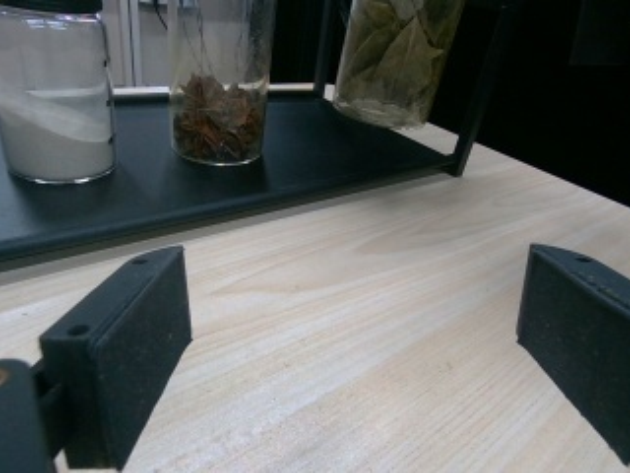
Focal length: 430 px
(1) Camera distance of the jar near <392, 58>? (in cm) Return JSON.
Solution: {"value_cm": 25.4}
(2) Is the spot at pixel <516, 286> more in the foreground than the spot at pixel <441, 186>? Return JSON.
Solution: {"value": true}
(3) Compute the depth of the spot at pixel <554, 410> in camera coordinates. (in cm) Return JSON.
Solution: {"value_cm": 16.4}
(4) The spot at pixel <375, 270> — depth? (in cm) Return JSON.
Solution: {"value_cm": 22.8}
(5) Which object, the spot at pixel <408, 42> or the spot at pixel <312, 373>, has more distance to the camera? Return JSON.
Solution: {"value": "spot at pixel <408, 42>"}
(6) camera to the spot at pixel <388, 229> distance pls
(in cm) Return JSON.
Solution: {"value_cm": 26.8}
